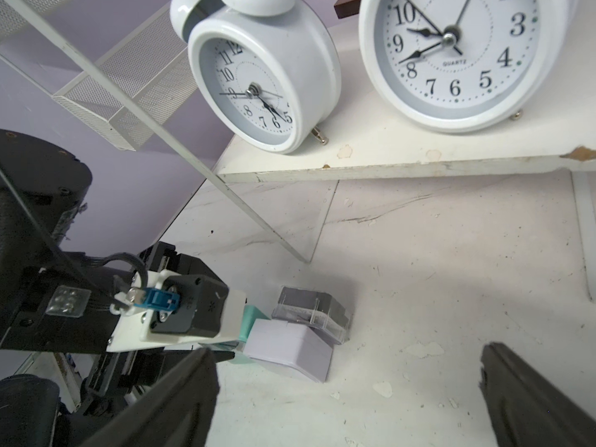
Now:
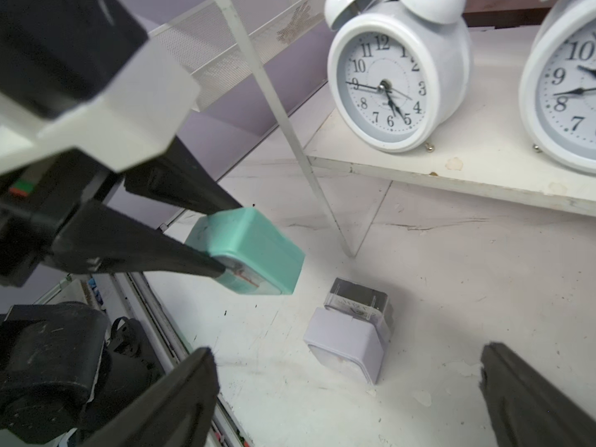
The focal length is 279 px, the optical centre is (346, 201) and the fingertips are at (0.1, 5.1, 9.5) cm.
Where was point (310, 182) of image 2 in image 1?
[233, 200]
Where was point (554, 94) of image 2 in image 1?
[400, 62]
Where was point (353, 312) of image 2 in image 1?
[300, 318]
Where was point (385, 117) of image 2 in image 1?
[270, 120]
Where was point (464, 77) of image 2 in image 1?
[327, 64]
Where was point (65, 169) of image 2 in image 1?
out of view
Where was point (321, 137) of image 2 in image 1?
[231, 153]
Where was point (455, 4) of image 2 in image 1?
out of view
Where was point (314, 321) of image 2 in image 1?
[253, 335]
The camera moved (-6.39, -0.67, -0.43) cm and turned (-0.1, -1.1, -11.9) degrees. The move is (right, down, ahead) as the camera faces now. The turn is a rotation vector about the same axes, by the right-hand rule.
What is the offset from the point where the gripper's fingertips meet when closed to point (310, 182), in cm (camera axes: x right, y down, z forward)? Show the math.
In image 1: (233, 200)
Lens distortion: small
Corrected for the turn = (233, 200) rotated by (0.1, 1.1, 11.9) degrees = (242, 177)
Disparity in x = 242 − 310 = -68 px
Pixels from centre = 242 − 346 = -104 px
Depth = (focal length × move right − pixels from centre × move ahead) / disparity = (279 × (-6.39) − (-104) × (-0.43)) / (-68) = (-1782.81 − 44.72) / (-68) = -1827.53 / (-68) = 26.9 cm
Right of the camera = (x − centre x) × depth / focal length = (310 − 346) × 26.9 / 279 = -3.5 cm
Down from the camera = (y − centre y) × depth / focal length = (182 − 201) × 26.9 / 279 = -1.8 cm
Offset = (right, down, depth) − fingertips = (-3.5, -1.8, 26.9) − (0.1, 5.1, 9.5) = (-3.6, -6.9, 17.4) cm
Would closing now pinch that exact spot? no
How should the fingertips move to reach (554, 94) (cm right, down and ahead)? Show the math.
In image 1: (400, 62)
Lens distortion: small
Corrected for the turn = (400, 62) rotated by (0.1, 1.1, 11.9) degrees = (433, 75)
Disparity in x = 433 − 554 = -121 px
Pixels from centre = 433 − 346 = 87 px
Depth = (focal length × move right − pixels from centre × move ahead) / disparity = (279 × (-6.39) − 87 × (-0.43)) / (-121) = (-1782.81 − (-37.41)) / (-121) = -1745.4 / (-121) = 14.4 cm
Right of the camera ≈ 10.8 cm
Down from the camera ≈ -5.1 cm
Offset = (right, down, depth) − fingertips = (10.8, -5.1, 14.4) − (0.1, 5.1, 9.5) = (10.7, -10.2, 4.9) cm
Would closing now pinch that exact spot? no
